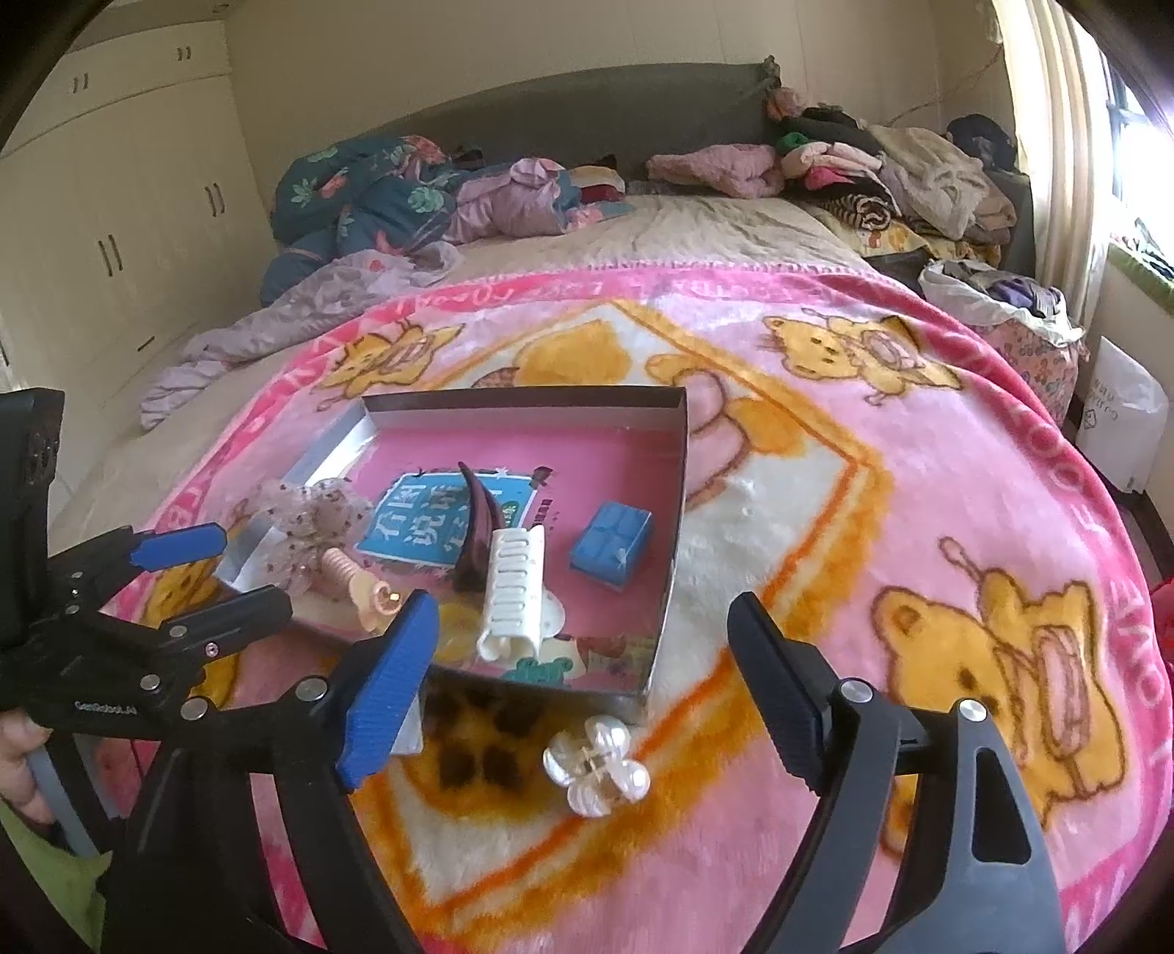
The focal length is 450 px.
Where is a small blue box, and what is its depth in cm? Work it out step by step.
Pixel: (609, 551)
Edges: (585, 529), (641, 553)
Apparent size = sqrt((641 - 585)^2 + (553 - 529)^2) = 61 px
Actual size ≈ 3.2 cm
Depth = focal length * actual size / apparent size = 450 * 3.2 / 61 = 23.6 cm
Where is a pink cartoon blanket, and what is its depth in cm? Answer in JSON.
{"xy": [878, 478], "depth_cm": 26.8}
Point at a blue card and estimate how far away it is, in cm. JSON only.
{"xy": [422, 518], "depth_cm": 30.4}
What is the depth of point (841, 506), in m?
0.256
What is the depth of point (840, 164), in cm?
100.6
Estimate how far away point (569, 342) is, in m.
0.482
